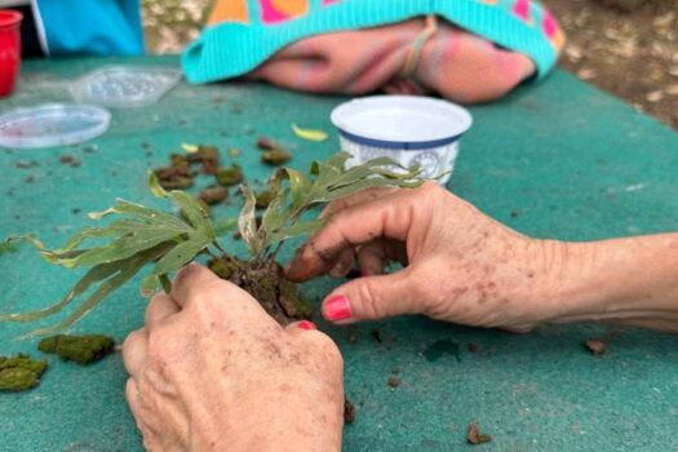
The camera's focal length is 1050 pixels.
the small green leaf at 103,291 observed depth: 57.6 centimeters
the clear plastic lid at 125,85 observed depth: 108.8 centimeters
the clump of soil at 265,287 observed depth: 61.9 centimeters
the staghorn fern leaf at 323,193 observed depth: 61.0 centimeters
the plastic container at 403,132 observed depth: 83.6 centimeters
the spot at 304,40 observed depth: 103.4 centimeters
